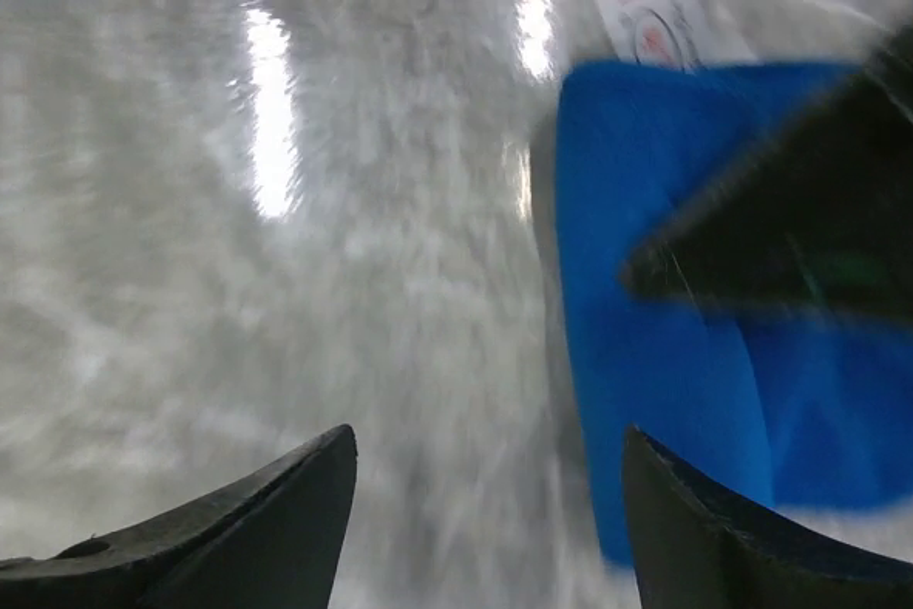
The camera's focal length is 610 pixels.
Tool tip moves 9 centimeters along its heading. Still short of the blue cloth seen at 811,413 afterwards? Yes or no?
No
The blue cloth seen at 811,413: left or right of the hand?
Right
